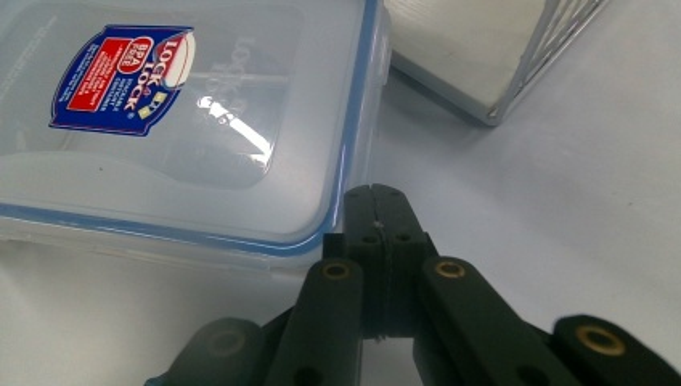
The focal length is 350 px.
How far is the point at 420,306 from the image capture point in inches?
3.00

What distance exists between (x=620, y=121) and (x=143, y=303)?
252 millimetres

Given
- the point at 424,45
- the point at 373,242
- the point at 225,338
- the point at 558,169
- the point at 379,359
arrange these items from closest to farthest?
the point at 225,338 → the point at 373,242 → the point at 379,359 → the point at 558,169 → the point at 424,45

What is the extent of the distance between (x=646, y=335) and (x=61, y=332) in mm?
260

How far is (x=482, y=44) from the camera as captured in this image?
0.185m

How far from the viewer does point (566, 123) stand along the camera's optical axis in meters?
0.177

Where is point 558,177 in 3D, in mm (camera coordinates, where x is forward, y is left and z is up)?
(166, -105, 7)

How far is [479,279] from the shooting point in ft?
0.223

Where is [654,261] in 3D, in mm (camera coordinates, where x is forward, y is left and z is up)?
(147, -134, -29)

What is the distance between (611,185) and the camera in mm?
162

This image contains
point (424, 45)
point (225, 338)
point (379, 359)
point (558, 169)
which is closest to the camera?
point (225, 338)

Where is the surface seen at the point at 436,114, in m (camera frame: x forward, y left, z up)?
(0.188, -0.052, 0.042)

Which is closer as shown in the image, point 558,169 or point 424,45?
point 558,169

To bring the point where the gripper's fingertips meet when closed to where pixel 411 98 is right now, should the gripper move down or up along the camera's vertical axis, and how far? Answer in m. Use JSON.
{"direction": "up", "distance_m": 0.058}

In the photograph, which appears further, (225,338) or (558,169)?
(558,169)

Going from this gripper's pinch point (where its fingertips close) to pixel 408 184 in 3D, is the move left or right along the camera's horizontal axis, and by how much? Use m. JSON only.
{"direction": "right", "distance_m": 0.026}

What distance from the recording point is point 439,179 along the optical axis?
6.84 inches

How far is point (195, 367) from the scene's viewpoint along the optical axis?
51 millimetres

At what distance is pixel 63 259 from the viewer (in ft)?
0.605

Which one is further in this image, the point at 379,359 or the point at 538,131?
the point at 538,131

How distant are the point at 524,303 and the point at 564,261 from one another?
0.087 feet

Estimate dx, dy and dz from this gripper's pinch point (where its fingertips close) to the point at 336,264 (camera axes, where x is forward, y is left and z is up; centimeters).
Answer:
(-3.8, 1.0, -0.9)

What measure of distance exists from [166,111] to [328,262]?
5.57 inches

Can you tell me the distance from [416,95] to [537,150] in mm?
68

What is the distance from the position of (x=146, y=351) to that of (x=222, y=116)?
0.377 ft

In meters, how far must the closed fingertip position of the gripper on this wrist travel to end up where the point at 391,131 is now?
0.087

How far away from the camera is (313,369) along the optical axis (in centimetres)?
4.8
